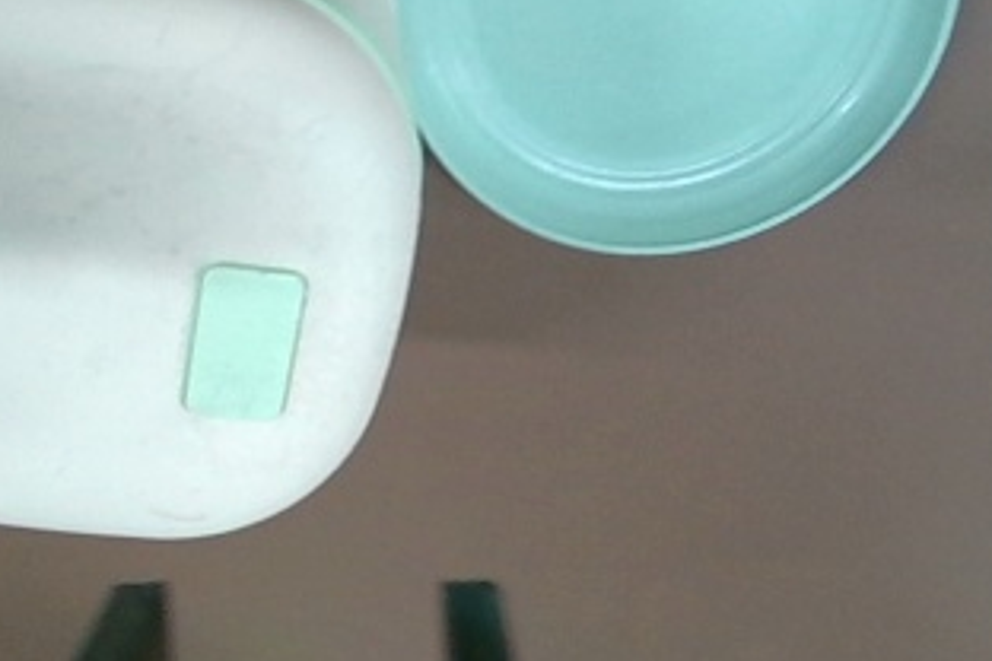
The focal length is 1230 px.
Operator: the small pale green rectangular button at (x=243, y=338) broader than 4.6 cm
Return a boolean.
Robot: False
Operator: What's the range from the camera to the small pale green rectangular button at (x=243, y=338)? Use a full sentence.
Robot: Looking through the camera, the small pale green rectangular button at (x=243, y=338) is about 29.2 cm away.
